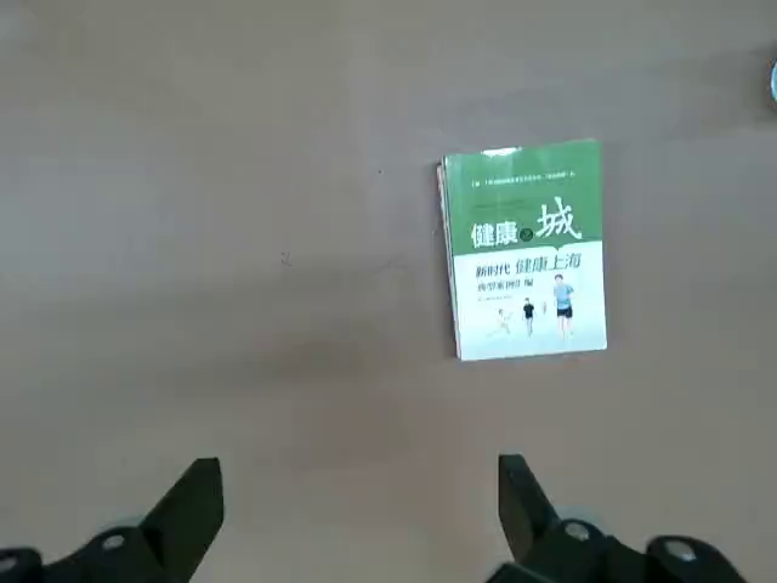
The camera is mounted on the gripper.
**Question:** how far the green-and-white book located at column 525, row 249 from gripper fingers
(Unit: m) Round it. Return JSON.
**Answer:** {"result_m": 0.43}

